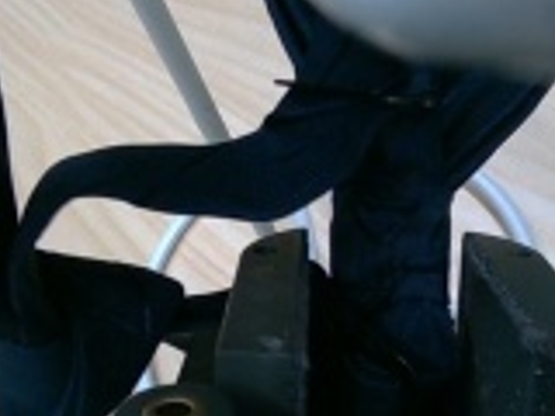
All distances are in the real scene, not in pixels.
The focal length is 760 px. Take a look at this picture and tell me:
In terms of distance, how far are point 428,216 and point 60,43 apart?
0.280 metres

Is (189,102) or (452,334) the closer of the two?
(452,334)

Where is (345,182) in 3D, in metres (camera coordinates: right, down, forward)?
(0.009, -0.003, 0.099)

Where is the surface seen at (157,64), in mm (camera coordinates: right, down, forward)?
(-49, -59, 318)

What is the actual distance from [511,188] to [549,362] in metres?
0.188

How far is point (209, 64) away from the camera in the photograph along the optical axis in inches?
12.26

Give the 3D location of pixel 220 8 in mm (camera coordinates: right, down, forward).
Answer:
(-24, -84, 327)

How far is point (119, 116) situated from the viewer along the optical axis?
0.310m

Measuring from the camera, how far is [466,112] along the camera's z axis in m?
0.095

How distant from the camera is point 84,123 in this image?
31.2 centimetres

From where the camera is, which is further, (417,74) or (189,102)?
(189,102)

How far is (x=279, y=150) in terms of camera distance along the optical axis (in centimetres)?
9.7

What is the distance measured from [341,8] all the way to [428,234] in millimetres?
30

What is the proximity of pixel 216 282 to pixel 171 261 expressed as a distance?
0.020m

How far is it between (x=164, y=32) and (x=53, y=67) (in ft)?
0.680

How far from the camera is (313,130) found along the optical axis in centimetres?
9.5

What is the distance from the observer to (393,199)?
0.094 metres

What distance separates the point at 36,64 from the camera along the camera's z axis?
0.337 meters

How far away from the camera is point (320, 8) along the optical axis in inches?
3.67
